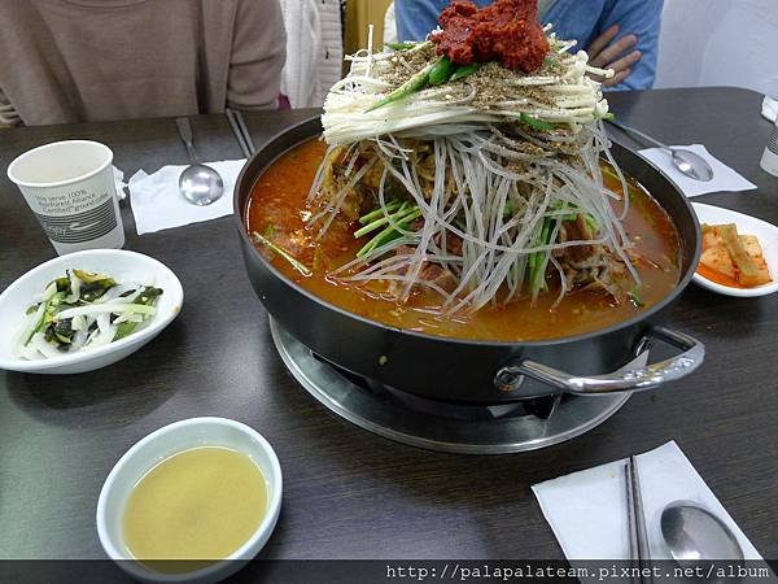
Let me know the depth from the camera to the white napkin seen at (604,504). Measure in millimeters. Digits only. 414
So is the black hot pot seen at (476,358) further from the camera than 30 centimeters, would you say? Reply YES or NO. YES.
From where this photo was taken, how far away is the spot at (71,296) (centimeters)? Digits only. 49.8
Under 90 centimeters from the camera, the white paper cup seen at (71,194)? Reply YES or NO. YES.
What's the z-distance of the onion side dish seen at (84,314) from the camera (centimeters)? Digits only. 48.4
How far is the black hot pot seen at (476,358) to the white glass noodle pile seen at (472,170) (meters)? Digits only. 0.126
